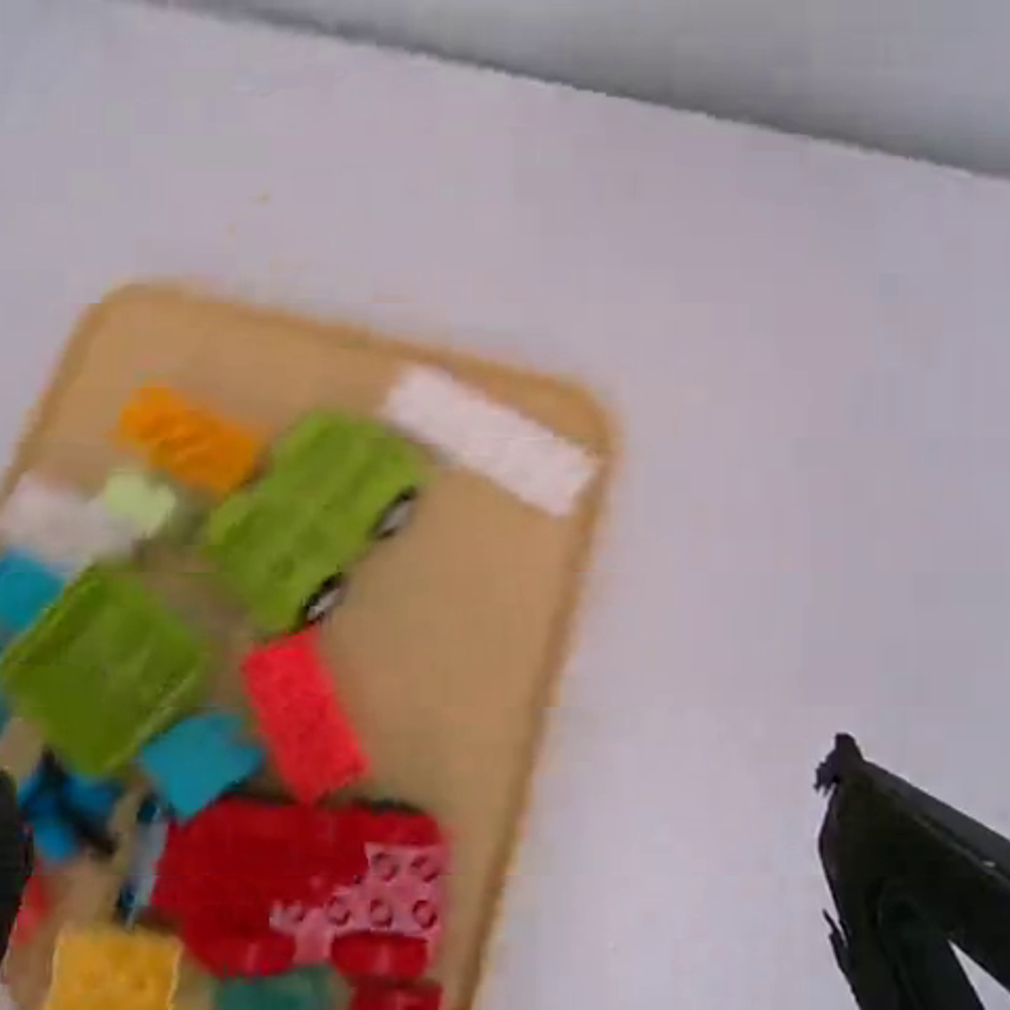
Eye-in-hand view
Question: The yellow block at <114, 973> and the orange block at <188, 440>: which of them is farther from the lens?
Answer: the orange block

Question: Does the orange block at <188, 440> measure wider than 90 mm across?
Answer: no

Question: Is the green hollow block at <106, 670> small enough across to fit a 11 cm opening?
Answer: yes

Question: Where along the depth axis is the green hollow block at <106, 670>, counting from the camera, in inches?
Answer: 12.9 in

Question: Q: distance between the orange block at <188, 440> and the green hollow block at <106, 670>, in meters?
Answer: 0.104 m

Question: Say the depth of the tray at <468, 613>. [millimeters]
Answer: 353 mm

